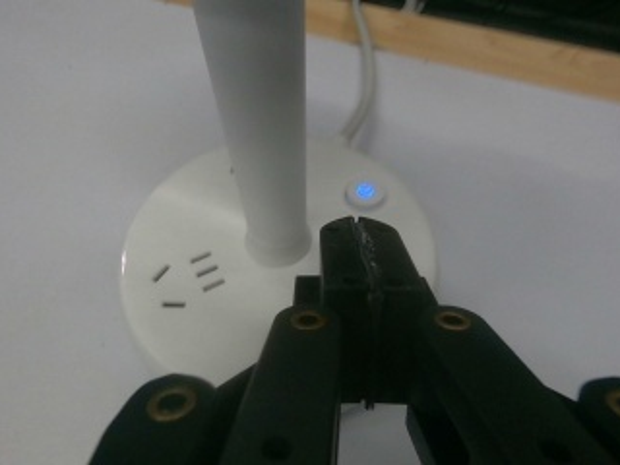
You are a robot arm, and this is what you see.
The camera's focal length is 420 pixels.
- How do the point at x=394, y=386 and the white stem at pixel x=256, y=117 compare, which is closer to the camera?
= point at x=394, y=386
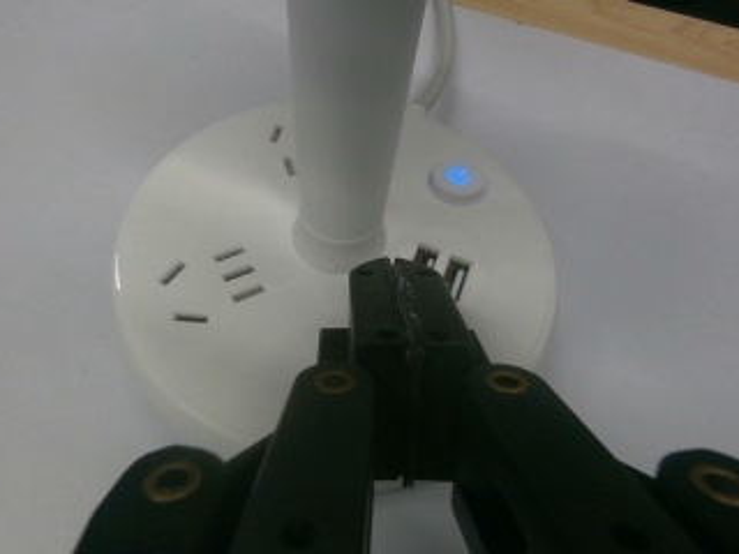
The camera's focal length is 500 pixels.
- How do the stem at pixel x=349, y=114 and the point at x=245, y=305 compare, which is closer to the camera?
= stem at pixel x=349, y=114
